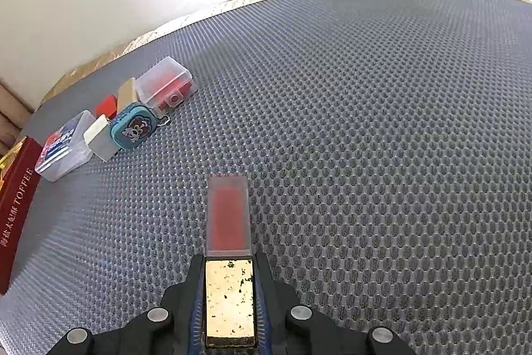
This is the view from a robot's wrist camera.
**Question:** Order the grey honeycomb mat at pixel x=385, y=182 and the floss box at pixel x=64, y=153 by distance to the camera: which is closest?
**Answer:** grey honeycomb mat

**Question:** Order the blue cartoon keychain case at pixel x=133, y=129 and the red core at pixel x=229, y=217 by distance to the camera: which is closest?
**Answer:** red core

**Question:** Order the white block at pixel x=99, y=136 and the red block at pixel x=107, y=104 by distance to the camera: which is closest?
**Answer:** white block

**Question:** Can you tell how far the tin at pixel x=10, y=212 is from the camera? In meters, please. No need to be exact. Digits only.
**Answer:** 0.28

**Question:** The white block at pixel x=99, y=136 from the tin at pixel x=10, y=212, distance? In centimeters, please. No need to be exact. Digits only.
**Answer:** 19

